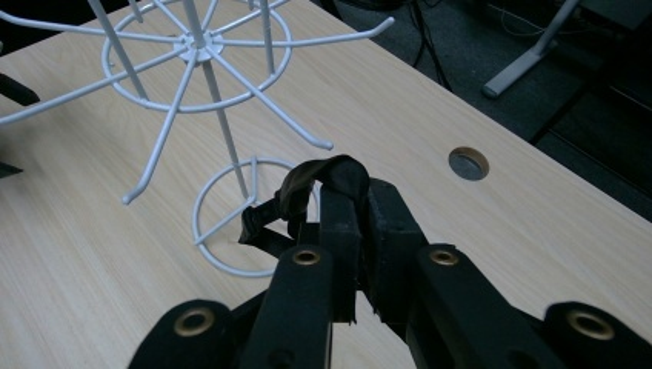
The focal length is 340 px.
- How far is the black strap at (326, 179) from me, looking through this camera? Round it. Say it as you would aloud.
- four inches
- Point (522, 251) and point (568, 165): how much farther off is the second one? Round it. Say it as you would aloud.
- thirty-two inches
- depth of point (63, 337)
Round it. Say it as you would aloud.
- eleven inches
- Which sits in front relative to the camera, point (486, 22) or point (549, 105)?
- point (549, 105)
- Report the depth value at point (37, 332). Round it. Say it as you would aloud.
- eleven inches
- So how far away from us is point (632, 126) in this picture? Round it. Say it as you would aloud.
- forty-nine inches
